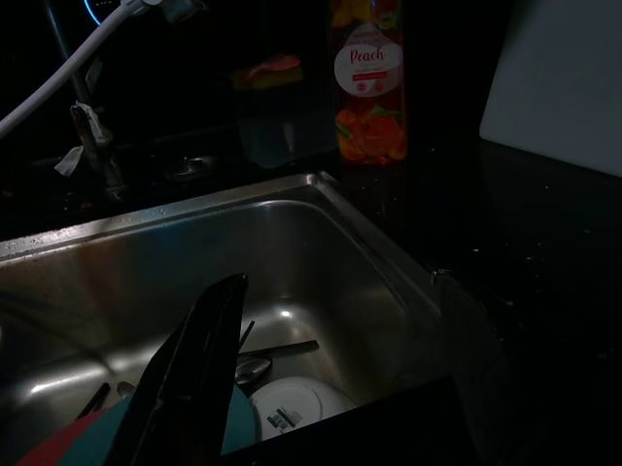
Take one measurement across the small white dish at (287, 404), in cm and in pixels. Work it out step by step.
Physical size ≈ 8.2 cm
Endpoints: (259, 414), (333, 389)
Apparent size = sqrt((333 - 259)^2 + (414 - 389)^2) = 78 px
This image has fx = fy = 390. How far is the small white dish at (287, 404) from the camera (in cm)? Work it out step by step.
Distance from the camera = focal length * physical size / apparent size = 390 * 8.2 / 78 = 41.0 cm
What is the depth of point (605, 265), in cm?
25.9
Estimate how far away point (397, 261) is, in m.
0.341
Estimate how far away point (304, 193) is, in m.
0.530
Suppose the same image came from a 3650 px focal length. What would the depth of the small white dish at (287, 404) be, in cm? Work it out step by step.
Distance from the camera = focal length * physical size / apparent size = 3650 * 8.2 / 78 = 383.7 cm
